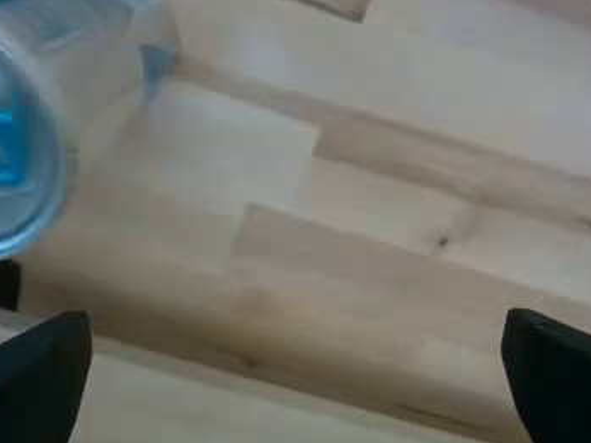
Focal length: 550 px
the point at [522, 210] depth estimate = 26.7 cm
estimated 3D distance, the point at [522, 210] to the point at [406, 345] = 9.1 cm
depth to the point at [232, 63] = 23.4 cm
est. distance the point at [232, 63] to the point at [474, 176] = 11.9 cm
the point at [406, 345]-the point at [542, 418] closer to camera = The point at [542, 418]
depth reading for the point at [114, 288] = 28.3 cm
